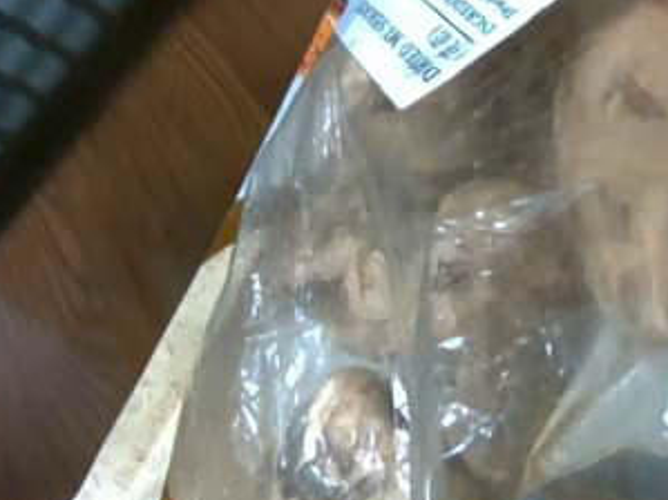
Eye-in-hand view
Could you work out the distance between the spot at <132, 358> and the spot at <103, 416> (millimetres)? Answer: 37 millimetres
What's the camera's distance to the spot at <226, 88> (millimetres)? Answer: 482 millimetres
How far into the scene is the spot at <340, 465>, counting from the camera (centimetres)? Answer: 10.1 centimetres
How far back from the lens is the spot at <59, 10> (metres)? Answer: 0.508 metres
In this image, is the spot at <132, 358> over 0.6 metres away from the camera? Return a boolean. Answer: false
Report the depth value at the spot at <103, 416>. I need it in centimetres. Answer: 44.8 centimetres
